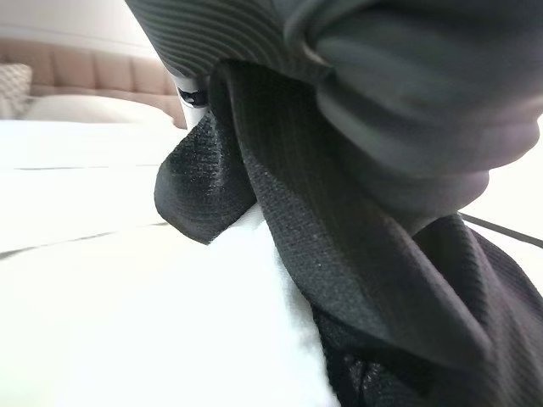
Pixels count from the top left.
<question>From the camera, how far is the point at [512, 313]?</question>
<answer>7.6 cm</answer>
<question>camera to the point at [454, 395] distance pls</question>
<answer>6.1 cm</answer>
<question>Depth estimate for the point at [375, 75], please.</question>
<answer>5.4 cm</answer>
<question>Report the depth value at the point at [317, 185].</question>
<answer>6.6 cm</answer>
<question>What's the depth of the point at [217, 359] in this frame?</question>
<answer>8.1 cm</answer>
